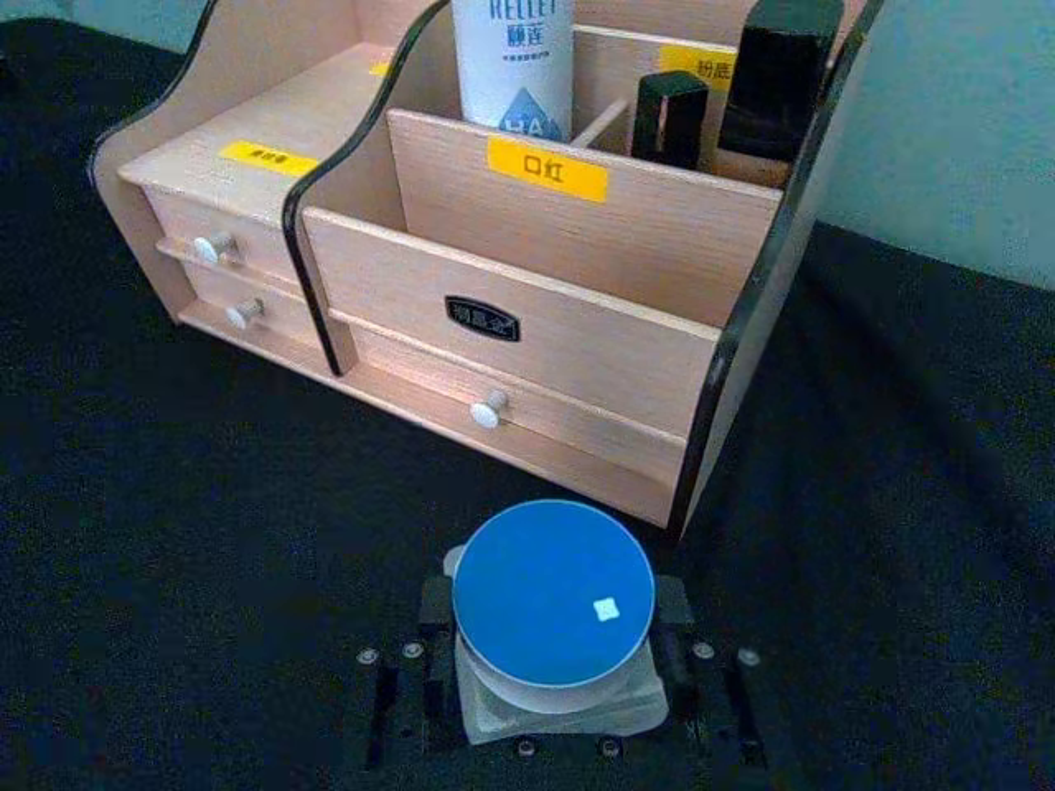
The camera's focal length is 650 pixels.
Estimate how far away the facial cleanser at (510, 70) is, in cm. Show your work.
Actual span ≈ 4.3 cm
Edges: (457, 70), (572, 70)
Apparent span = 572 - 457 = 115 px
Depth = focal length * actual span / apparent span = 650 * 4.3 / 115 = 24.3 cm
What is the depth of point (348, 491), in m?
0.263
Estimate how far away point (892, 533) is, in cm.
23.7
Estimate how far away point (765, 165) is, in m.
0.223
